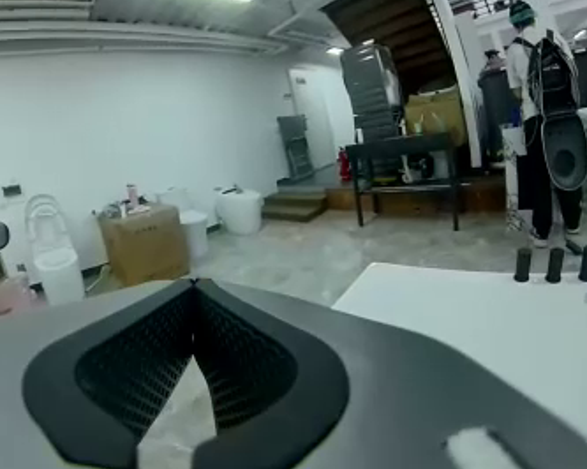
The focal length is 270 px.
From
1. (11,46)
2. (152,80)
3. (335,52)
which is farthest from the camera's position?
(335,52)

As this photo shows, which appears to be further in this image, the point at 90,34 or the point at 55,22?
the point at 90,34

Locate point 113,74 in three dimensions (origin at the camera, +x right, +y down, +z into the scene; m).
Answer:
(-1.754, -1.557, 1.911)

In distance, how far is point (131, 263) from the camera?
1817 mm

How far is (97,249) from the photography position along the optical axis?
2.170 m

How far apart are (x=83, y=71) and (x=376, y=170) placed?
332.1 centimetres

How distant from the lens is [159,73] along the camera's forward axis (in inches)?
90.49

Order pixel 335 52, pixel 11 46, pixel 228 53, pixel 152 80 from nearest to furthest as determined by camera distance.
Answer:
1. pixel 11 46
2. pixel 152 80
3. pixel 228 53
4. pixel 335 52

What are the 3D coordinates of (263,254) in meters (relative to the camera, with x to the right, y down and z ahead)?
(-0.262, 0.186, 2.482)

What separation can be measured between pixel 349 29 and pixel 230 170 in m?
2.513

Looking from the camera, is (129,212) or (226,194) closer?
(129,212)

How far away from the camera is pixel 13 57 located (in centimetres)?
111.1

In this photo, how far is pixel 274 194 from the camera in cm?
379.2

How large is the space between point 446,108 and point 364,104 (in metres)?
0.917

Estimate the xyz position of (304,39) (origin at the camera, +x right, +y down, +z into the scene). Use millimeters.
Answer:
(334, -2767, 3311)

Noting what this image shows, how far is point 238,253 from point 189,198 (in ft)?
2.736

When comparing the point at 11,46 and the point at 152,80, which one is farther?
the point at 152,80

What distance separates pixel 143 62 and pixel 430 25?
3.645m

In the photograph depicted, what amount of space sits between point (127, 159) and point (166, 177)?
48.5cm

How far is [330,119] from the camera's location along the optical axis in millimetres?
4934

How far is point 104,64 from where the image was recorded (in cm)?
180.8

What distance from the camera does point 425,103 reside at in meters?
2.449

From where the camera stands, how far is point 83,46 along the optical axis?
153.9 centimetres
